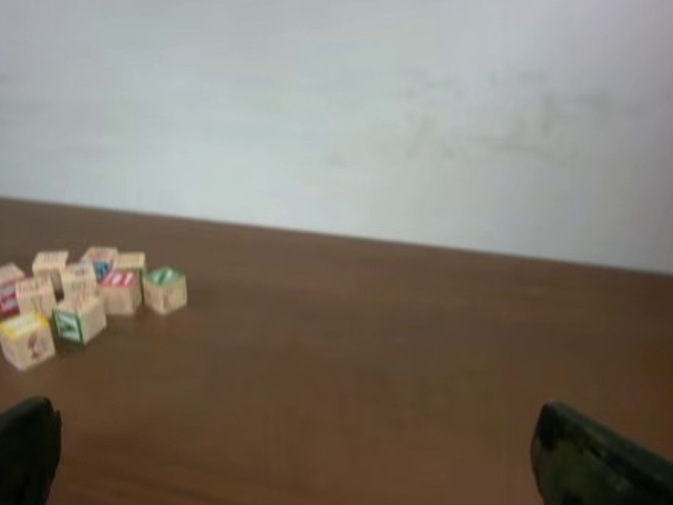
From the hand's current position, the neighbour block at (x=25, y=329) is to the left.
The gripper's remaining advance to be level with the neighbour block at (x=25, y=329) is 9.9 in.
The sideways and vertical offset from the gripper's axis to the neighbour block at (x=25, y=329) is 8.4 in left and 6.0 in down.
